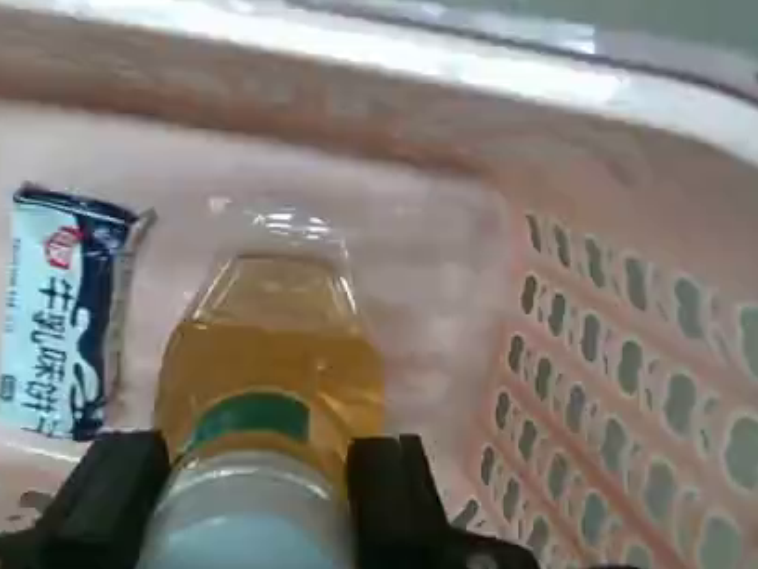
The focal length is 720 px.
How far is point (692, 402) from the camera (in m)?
0.159
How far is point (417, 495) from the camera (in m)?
0.120
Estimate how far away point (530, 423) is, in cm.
24.0
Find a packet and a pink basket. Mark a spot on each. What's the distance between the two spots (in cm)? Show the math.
Packet: at (60, 318), depth ≈ 25.8 cm
Pink basket: at (675, 400), depth ≈ 16.5 cm
Gap across the image ≈ 17.4 cm
Depth gap = 25.8 − 16.5 = 9.3 cm
Distance = √(gap across the image² + depth gap²) = √(17.4² + 9.3²) = 19.7 cm
